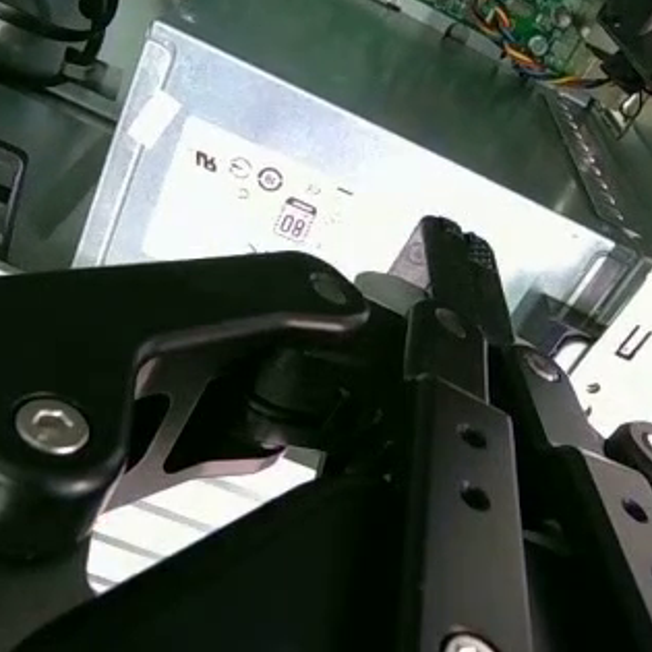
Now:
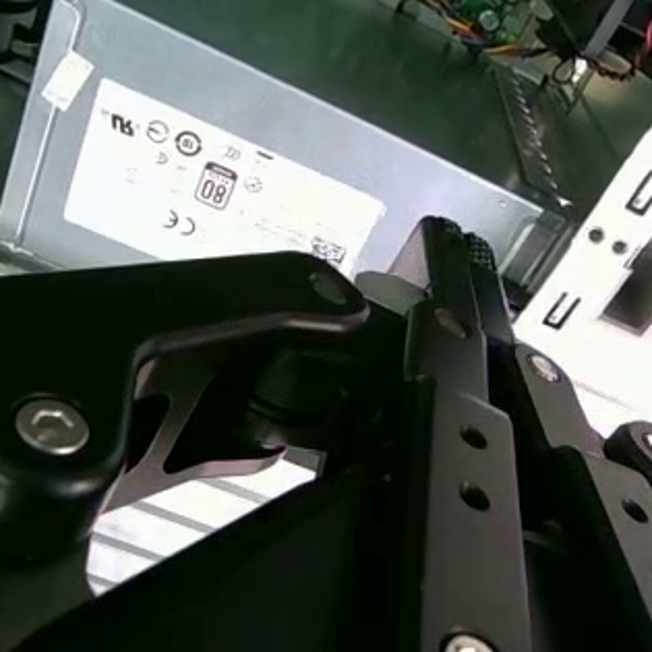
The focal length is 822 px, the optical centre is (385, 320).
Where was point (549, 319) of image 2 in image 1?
[621, 351]
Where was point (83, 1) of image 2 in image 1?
[174, 42]
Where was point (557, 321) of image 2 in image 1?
[629, 353]
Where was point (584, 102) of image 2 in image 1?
[637, 129]
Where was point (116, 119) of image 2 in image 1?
[200, 155]
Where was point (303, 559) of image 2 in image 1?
on the gripper
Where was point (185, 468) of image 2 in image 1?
on the gripper
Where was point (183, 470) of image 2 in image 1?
on the gripper
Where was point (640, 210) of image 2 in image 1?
out of view
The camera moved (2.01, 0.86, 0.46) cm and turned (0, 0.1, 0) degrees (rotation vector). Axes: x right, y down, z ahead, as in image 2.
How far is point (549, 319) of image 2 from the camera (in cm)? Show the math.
Match in image 1: (621, 351)
Lens distortion: small
Corrected for the turn = (621, 351) rotated by (0, -0.1, 0) degrees = (619, 351)
Disparity in x = 619 - 549 = 70 px
Pixels from centre = 619 - 385 = 234 px
Depth = (focal length * move right - pixels from centre * move ahead) / disparity = (822 * 2.01 - 234 * 0.46) / 70 = (1652.22 - 107.64) / 70 = 1544.58 / 70 = 22.1 cm
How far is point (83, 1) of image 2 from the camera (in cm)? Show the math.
Match in image 1: (174, 42)
Lens distortion: small
Corrected for the turn = (174, 42) rotated by (0, -0.1, 0) degrees = (172, 42)
Disparity in x = 172 - 83 = 89 px
Pixels from centre = 172 - 385 = -213 px
Depth = (focal length * move right - pixels from centre * move ahead) / disparity = (822 * 2.01 - (-213) * 0.46) / 89 = (1652.22 - (-97.98)) / 89 = 1750.2 / 89 = 19.7 cm
